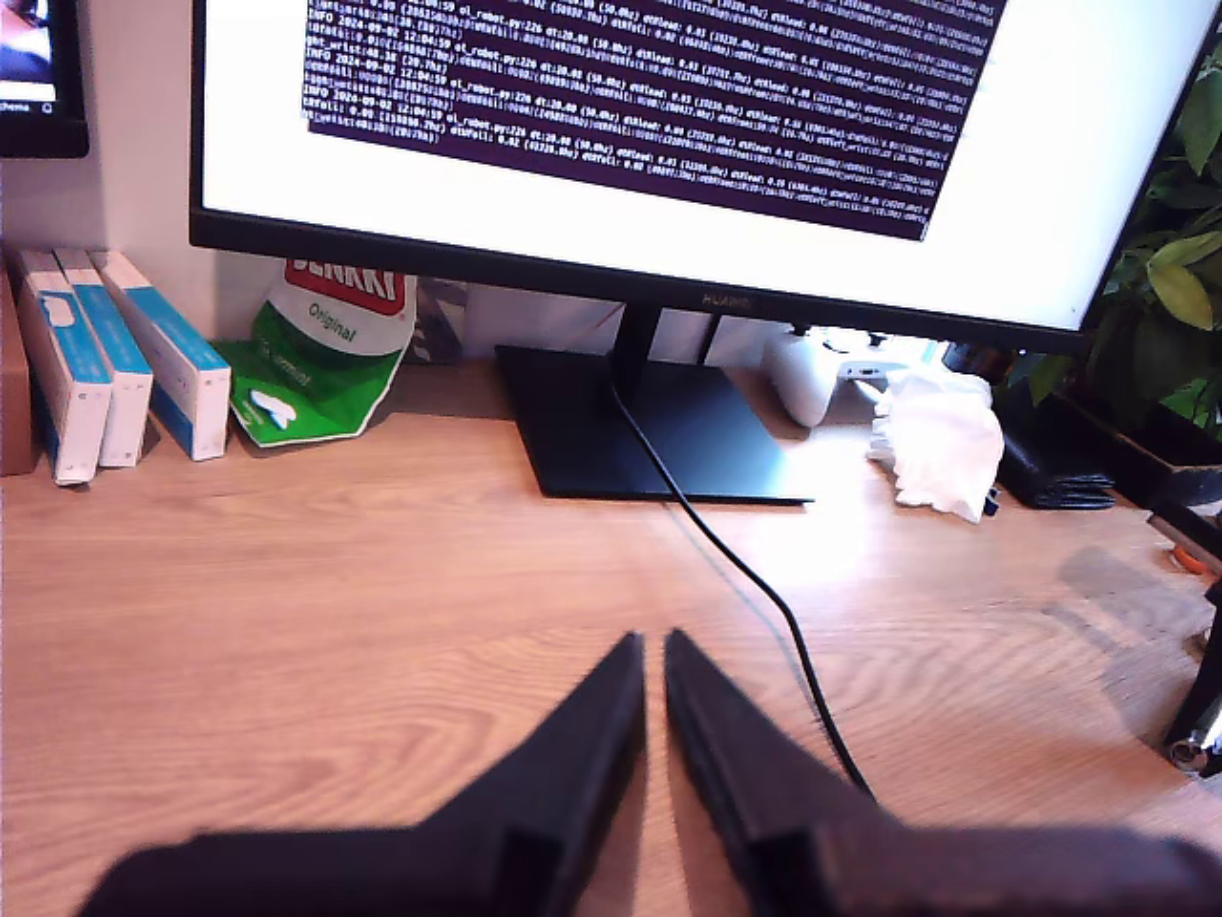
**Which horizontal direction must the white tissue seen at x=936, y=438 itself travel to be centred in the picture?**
left

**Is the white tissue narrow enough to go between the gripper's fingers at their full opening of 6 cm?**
no

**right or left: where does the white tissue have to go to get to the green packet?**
left

